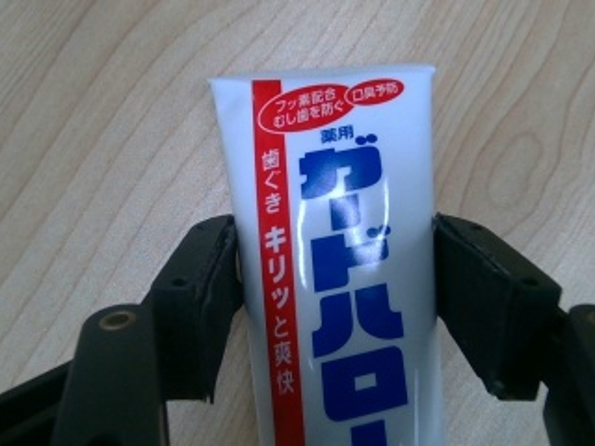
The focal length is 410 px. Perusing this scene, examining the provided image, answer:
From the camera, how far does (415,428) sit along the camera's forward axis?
0.084 metres

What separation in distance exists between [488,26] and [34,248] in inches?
5.82

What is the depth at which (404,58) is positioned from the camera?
0.120 meters

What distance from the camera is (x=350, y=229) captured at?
0.092 m

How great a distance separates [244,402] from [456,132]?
0.323ft

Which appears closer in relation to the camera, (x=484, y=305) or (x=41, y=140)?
(x=484, y=305)

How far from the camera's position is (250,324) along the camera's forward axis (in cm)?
8.3

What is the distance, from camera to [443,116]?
119 mm

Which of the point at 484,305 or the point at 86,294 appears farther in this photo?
the point at 86,294

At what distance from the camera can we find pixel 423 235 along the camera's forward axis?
84mm

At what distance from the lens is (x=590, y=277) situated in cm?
11.8

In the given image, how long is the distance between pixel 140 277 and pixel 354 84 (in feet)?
0.257

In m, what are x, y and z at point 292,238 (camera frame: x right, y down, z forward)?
(-0.001, 0.004, 0.091)

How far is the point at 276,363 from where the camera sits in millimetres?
87

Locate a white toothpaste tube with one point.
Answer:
[335, 186]

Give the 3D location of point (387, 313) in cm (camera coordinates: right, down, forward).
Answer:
(1.9, 2.0, 8.8)

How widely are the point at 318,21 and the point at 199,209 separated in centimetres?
6.6
